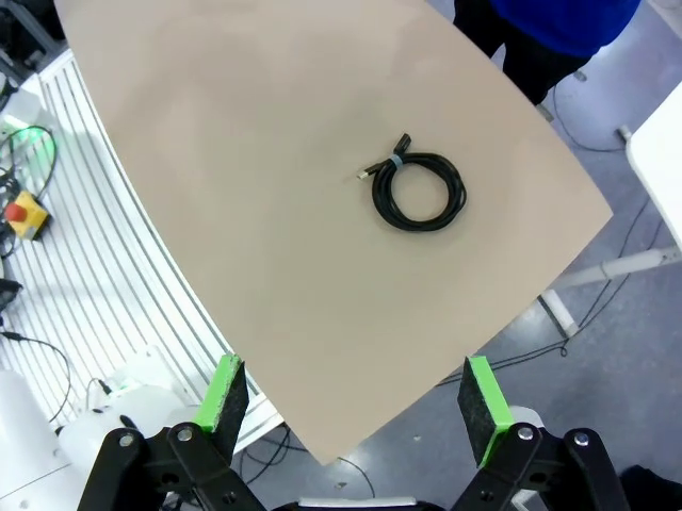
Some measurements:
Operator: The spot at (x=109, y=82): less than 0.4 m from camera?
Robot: no
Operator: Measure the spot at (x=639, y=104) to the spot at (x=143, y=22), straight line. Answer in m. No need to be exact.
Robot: approximately 2.38 m
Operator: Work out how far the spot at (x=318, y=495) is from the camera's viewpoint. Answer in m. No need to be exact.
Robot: approximately 1.33 m
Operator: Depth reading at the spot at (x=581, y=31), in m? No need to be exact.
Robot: approximately 0.55 m
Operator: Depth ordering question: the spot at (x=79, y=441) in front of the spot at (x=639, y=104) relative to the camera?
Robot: yes
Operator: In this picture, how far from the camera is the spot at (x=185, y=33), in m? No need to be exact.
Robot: approximately 0.56 m
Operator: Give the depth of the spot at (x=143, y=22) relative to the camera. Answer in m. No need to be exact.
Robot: approximately 0.57 m
